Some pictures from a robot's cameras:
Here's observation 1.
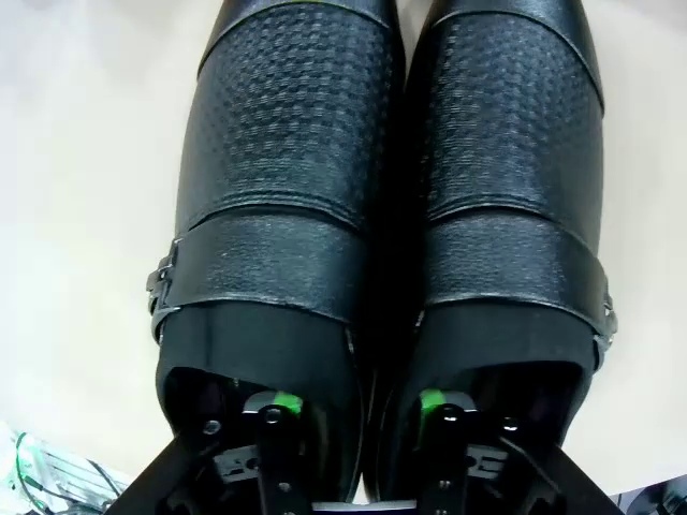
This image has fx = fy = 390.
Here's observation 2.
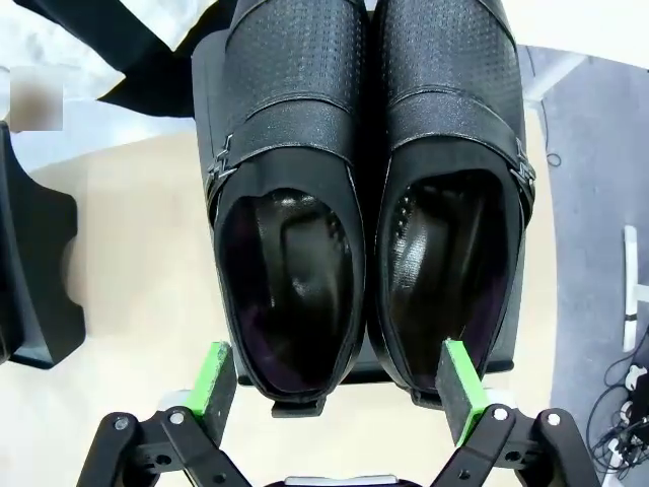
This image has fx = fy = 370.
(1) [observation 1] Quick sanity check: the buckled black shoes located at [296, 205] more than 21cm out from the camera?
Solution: No
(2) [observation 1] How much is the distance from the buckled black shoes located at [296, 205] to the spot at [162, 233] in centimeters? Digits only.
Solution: 11.4
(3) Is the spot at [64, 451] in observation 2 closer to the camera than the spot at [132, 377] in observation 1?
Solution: No
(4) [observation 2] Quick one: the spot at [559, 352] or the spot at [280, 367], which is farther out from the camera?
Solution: spot at [559, 352]
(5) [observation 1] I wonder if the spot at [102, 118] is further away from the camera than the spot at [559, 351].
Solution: Yes
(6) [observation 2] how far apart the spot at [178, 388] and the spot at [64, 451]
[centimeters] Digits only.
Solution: 25.9
